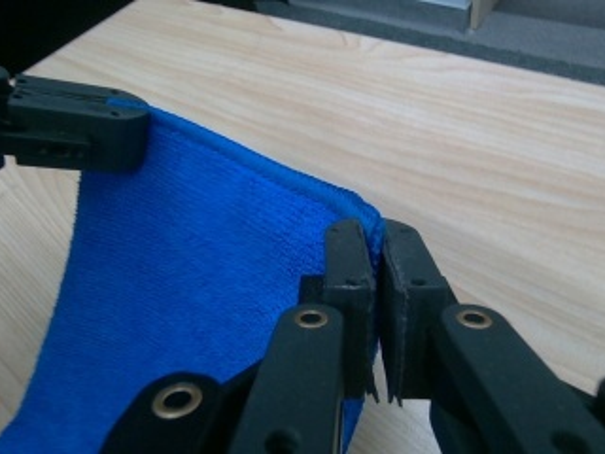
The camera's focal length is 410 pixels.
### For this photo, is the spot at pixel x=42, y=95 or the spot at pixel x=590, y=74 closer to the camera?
spot at pixel x=42, y=95

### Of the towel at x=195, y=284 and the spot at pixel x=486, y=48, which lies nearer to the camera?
towel at x=195, y=284

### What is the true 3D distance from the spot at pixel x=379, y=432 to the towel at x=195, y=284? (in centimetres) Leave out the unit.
9.7

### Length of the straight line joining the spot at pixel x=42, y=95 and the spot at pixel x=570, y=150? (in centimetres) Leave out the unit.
26.1

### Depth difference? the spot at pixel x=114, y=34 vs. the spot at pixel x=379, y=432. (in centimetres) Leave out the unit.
27.0

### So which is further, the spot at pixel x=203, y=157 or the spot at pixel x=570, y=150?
spot at pixel x=570, y=150

